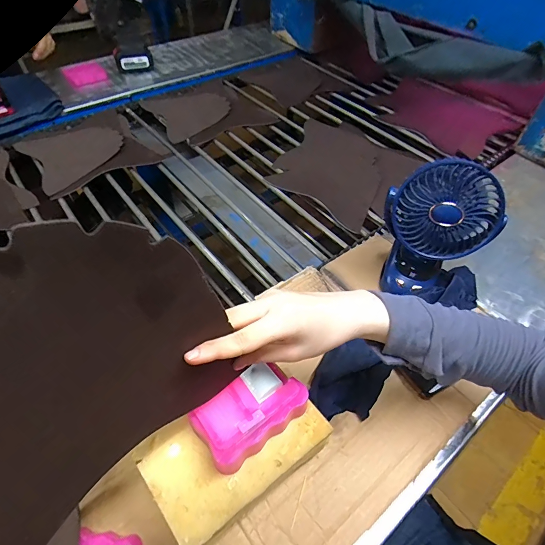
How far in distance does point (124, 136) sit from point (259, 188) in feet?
1.33

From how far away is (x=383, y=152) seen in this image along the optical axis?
87.1 centimetres

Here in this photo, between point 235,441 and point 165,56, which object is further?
point 165,56

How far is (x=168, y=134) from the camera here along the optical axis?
94.4cm

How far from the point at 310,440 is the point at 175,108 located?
1.00 m

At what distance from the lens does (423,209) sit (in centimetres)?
48.1

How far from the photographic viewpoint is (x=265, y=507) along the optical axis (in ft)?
1.31

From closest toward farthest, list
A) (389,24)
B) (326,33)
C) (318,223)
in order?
1. (318,223)
2. (389,24)
3. (326,33)

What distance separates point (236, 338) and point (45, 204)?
2.264 ft

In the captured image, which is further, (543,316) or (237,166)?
(237,166)

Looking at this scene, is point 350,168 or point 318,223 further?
point 350,168

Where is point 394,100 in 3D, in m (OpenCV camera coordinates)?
(0.380, -0.536, 1.093)

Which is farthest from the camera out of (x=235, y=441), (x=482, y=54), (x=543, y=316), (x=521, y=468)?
(x=521, y=468)

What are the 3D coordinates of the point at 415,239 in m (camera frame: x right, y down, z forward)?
(0.208, -0.048, 0.508)

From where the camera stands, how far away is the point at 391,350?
340 mm

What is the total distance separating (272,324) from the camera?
0.28m

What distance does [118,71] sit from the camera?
3.688 ft

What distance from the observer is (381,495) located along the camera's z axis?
1.344 ft

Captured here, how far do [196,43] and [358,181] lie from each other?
0.94 m

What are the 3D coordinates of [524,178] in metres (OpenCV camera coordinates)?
(0.569, -0.211, 0.790)

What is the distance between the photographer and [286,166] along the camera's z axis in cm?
84.1

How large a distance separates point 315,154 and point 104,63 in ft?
2.75

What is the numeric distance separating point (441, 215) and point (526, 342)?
0.20 meters
